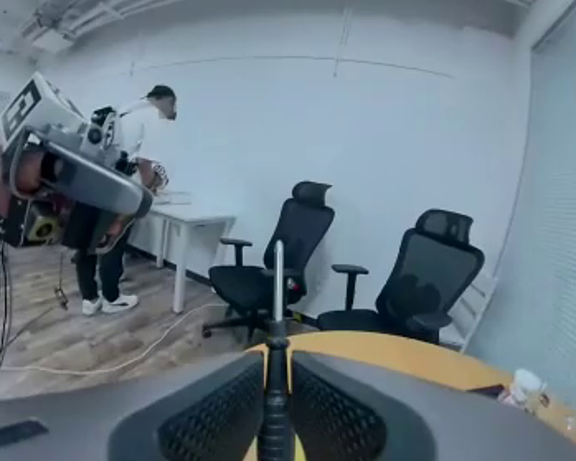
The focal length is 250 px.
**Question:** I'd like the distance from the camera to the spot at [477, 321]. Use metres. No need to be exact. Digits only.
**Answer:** 1.28

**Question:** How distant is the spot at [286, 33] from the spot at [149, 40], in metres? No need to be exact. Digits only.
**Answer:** 1.84

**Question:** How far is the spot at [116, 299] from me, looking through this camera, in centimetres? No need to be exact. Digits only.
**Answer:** 155

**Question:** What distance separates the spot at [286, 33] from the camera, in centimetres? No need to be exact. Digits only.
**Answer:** 182

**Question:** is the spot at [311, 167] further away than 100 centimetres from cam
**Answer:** Yep.

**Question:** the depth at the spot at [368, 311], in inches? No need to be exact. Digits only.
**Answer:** 58

